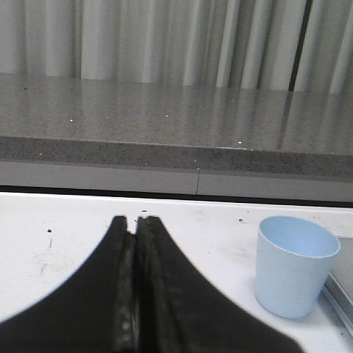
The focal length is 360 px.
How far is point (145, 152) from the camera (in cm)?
56.9
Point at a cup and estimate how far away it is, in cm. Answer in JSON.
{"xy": [294, 265], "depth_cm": 33.7}
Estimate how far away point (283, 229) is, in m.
0.40
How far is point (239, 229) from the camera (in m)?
0.52
